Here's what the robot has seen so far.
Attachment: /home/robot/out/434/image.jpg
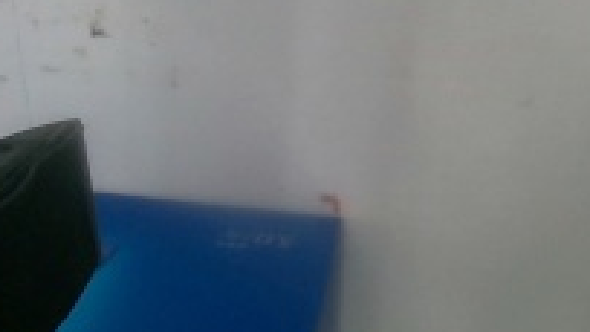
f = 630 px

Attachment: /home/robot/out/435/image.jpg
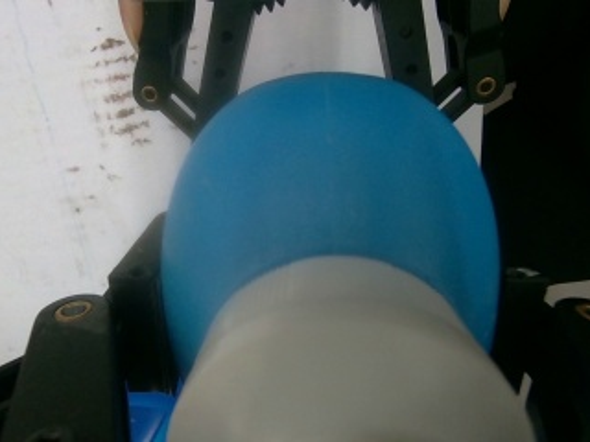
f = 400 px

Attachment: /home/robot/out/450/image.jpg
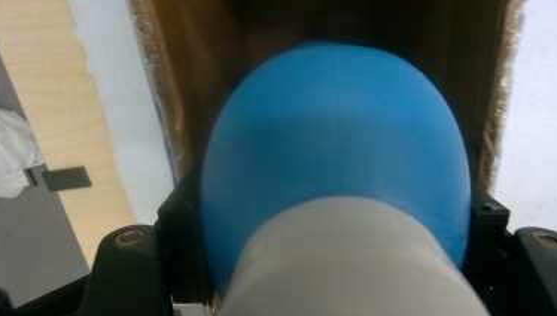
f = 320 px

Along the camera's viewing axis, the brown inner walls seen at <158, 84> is 94 mm out.
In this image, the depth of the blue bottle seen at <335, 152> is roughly 68 mm.
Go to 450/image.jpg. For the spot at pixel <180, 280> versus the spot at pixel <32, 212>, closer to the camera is the spot at pixel <180, 280>.
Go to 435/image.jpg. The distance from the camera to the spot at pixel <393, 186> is 83 mm.
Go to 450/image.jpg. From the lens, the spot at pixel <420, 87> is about 75 mm away.
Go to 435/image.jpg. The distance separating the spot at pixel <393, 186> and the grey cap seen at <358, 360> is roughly 40 mm.
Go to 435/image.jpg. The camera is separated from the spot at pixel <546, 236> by 400 mm.
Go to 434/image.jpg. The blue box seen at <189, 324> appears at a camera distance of 238 mm.
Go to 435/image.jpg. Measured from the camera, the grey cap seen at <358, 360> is 56 mm away.
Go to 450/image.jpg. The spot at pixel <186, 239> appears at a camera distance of 78 mm.
